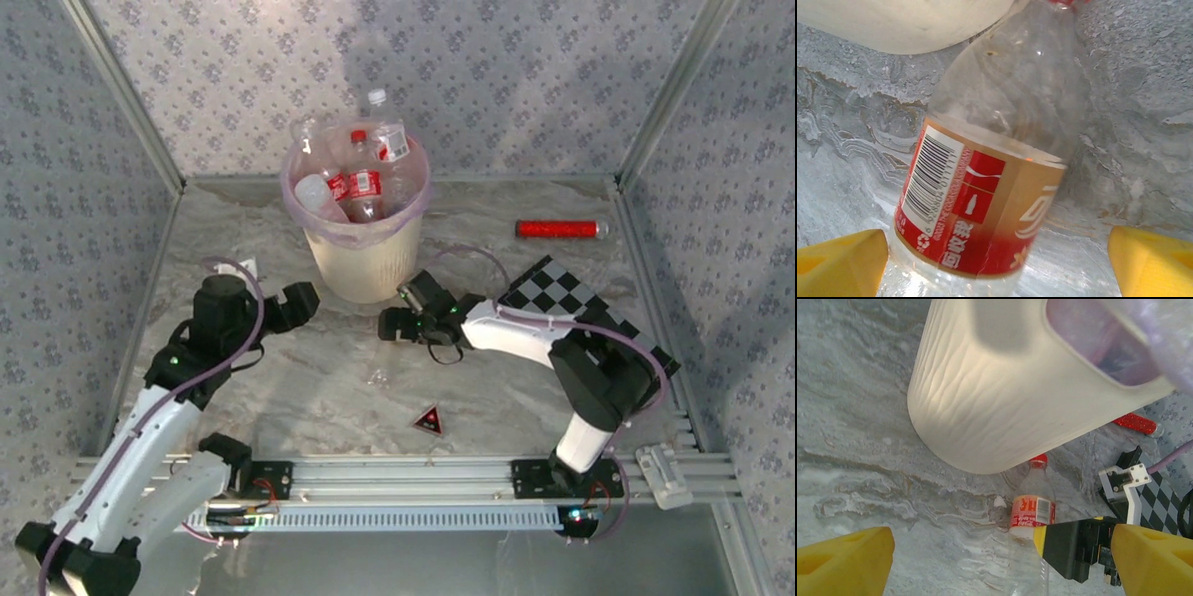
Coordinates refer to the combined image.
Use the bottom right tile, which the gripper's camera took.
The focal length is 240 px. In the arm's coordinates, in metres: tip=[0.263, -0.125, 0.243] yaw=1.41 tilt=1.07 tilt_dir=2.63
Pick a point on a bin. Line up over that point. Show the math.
Bin: pixel (982, 404)
Going straight down, the gripper lands at: (892, 568)
Error right in the image: about 0.025 m
Error up in the image: about 0.129 m
Image right, in the arm's axes = (cos(yaw), sin(yaw)) = (cos(1.41), sin(1.41)) = (0.160, 0.987)
Image up, in the arm's axes = (-sin(yaw), cos(yaw)) = (-0.987, 0.160)
Move = error right * image right + error up * image up = 0.025 * (0.160, 0.987) + 0.129 * (-0.987, 0.160) = (-0.123, 0.045) m
Goal = tip + move = (0.263, -0.125) + (-0.123, 0.045) = (0.140, -0.080) m
Length of the move = sqrt((-0.123)^2 + 0.045^2) = 0.131 m
Lined up before moving (within 0.02 m)? 0.131 >= 0.02, so no
